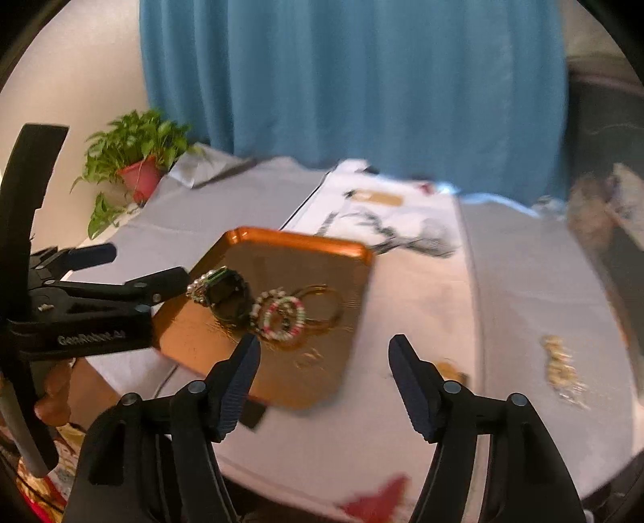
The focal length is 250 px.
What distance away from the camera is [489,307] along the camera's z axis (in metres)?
0.271

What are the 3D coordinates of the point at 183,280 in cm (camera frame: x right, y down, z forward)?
(-8.9, 0.5, 14.0)

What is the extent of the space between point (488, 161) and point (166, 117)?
0.979 metres

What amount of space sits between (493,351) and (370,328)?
152 millimetres

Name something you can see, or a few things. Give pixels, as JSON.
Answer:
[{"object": "pink-and-white bead bracelet", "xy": [284, 318]}]

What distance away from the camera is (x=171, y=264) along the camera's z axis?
0.375 metres

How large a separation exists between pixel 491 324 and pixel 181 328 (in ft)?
1.283

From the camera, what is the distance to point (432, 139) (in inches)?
18.66

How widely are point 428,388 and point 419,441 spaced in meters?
0.151

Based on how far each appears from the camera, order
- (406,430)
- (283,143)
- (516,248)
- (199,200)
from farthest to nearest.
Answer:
1. (283,143)
2. (199,200)
3. (516,248)
4. (406,430)

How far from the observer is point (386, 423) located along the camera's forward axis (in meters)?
0.185

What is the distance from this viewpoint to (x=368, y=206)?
0.479m

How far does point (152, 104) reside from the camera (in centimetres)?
57.9

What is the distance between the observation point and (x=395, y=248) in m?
0.373

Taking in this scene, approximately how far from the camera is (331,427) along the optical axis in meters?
0.187

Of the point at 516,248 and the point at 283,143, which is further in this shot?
the point at 283,143

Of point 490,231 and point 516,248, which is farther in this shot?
point 490,231

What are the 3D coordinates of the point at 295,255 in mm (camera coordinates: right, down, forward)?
(-41, -25, 371)
